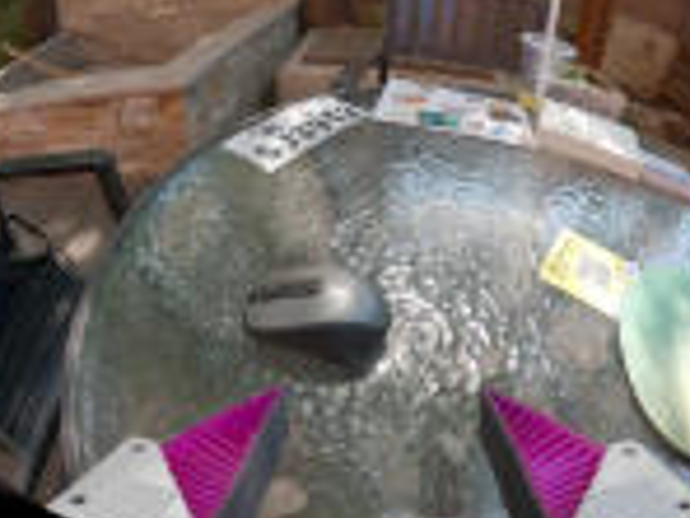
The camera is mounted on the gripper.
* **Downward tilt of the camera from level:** 45 degrees
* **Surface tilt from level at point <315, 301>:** 17 degrees
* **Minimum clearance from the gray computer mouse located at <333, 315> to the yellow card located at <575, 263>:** 148 millimeters
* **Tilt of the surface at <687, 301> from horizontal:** 1 degree
